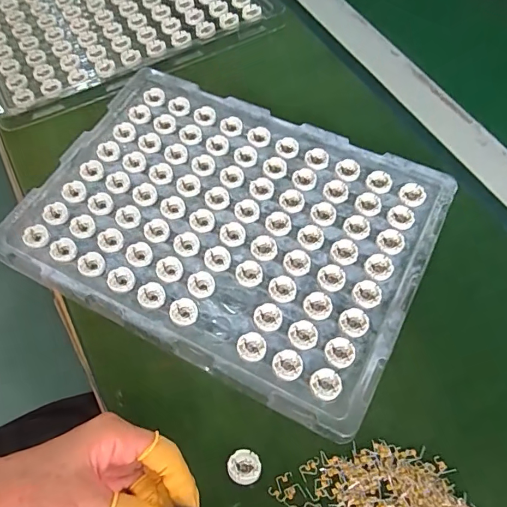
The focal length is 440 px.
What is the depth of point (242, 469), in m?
0.303
